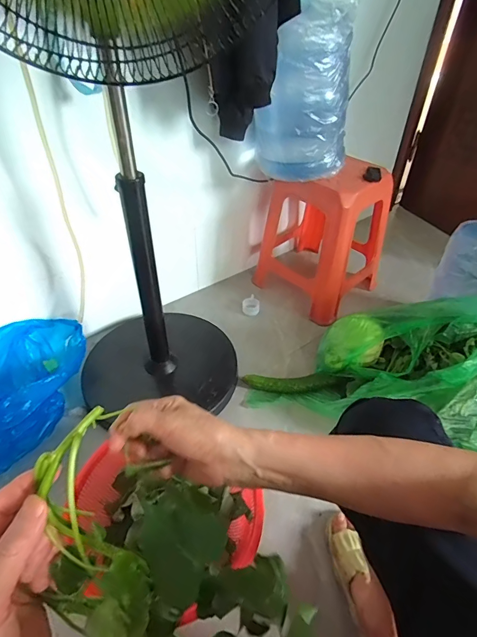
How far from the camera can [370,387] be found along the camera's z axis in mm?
883

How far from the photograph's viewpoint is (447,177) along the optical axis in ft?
4.60

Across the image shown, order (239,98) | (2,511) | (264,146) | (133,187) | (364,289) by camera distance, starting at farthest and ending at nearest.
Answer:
(364,289) > (264,146) > (239,98) > (133,187) > (2,511)

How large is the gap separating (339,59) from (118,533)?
1.07m

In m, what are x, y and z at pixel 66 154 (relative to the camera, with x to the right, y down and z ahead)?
(-0.388, -0.371, 0.825)

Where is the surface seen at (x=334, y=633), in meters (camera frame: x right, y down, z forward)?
(0.164, 0.535, 0.647)

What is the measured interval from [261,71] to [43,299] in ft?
2.51

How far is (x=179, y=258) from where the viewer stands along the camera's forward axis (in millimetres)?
1180

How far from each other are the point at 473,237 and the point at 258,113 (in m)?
0.61

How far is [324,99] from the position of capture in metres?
0.85

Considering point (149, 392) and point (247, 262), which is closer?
point (149, 392)

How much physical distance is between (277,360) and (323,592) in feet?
1.77

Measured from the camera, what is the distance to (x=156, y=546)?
289mm

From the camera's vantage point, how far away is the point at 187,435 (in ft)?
1.14

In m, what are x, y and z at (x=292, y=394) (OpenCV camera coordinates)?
(0.143, 0.198, 0.969)

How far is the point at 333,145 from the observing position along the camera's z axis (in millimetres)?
920

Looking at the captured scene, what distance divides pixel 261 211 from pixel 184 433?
3.286ft

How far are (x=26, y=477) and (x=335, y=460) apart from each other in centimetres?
25.4

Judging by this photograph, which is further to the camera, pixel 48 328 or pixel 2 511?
pixel 48 328

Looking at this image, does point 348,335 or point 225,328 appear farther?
point 225,328

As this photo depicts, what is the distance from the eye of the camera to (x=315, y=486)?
0.35 meters

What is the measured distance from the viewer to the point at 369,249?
4.196ft

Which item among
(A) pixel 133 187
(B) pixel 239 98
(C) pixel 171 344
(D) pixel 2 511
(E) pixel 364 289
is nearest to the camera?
(D) pixel 2 511
